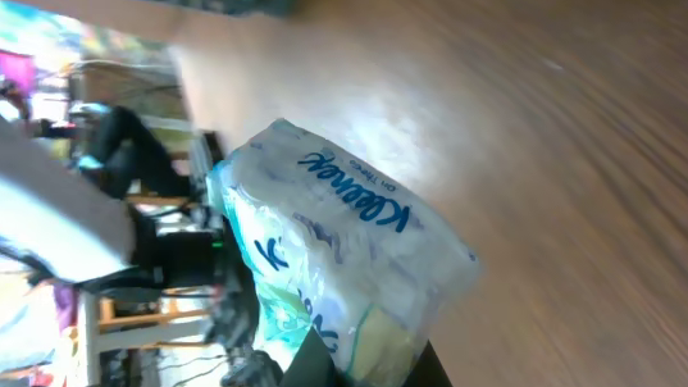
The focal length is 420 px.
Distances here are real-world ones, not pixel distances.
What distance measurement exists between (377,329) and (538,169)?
18.3 centimetres

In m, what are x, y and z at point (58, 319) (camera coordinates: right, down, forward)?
(-1.049, 0.464, 1.576)

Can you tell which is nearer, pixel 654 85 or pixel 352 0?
pixel 654 85

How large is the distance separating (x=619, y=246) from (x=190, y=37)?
0.74 meters

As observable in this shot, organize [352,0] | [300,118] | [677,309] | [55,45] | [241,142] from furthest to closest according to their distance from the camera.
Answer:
1. [55,45]
2. [241,142]
3. [300,118]
4. [352,0]
5. [677,309]

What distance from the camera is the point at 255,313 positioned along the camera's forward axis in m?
0.45

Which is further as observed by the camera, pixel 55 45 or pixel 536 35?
pixel 55 45

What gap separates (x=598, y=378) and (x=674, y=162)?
0.342ft

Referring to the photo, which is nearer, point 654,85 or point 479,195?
point 654,85

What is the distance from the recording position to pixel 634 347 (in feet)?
0.58

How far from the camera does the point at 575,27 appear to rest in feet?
0.67

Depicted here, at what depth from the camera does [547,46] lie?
0.21 metres

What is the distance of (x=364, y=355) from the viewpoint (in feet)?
0.22

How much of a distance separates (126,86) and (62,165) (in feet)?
7.71

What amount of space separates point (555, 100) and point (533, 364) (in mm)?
139

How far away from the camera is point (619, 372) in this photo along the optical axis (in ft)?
0.60

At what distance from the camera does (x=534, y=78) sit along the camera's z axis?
0.724ft

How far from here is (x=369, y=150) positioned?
1.081 ft

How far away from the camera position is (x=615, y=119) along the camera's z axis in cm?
18.8

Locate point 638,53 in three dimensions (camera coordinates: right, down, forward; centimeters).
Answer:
(13.5, -6.4, 18.1)

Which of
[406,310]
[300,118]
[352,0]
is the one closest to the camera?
[406,310]

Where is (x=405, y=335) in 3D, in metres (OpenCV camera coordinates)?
(0.010, 0.023, 0.068)

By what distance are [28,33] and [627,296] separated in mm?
2803
